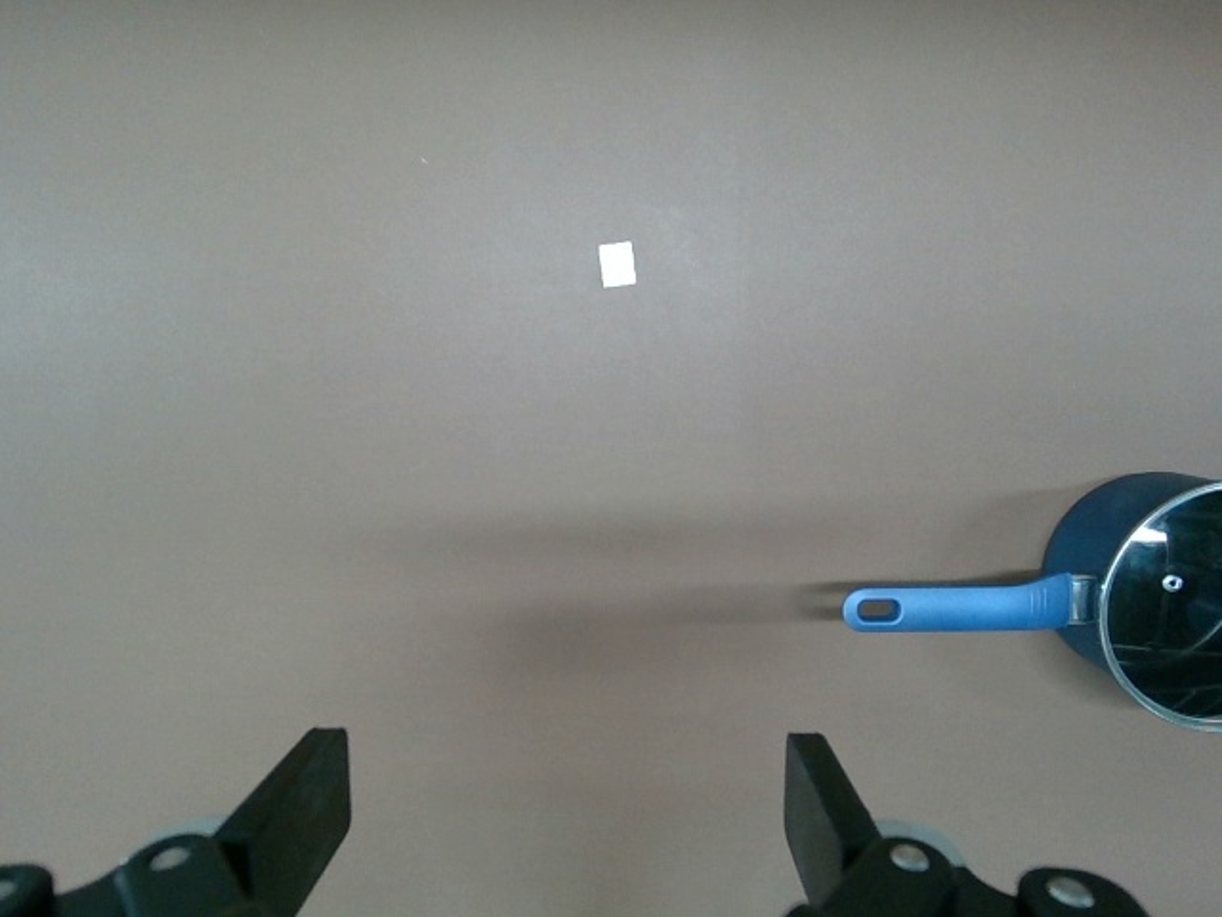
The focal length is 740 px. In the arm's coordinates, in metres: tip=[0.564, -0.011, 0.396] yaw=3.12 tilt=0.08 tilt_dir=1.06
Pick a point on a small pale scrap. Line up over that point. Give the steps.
Small pale scrap: pixel (617, 258)
Where the gripper would land: (622, 465)
Error right in the picture ≈ -0.001 m
Error up in the picture ≈ 0.153 m
Picture right, in the arm's axes = (cos(yaw), sin(yaw)) = (cos(3.12), sin(3.12)) = (-1.000, 0.022)
Picture up, in the arm's axes = (-sin(yaw), cos(yaw)) = (-0.022, -1.000)
Move = error right × picture right + error up × picture up = -0.001 × (-1.000, 0.022) + 0.153 × (-0.022, -1.000) = (-0.002, -0.153) m
Target = tip + move = (0.564, -0.011) + (-0.002, -0.153) = (0.562, -0.164) m
Length of the move = √((-0.002)² + (-0.153)²) = 0.153 m
Lined up already (within 0.02 m)? 0.153 ≥ 0.02, so no
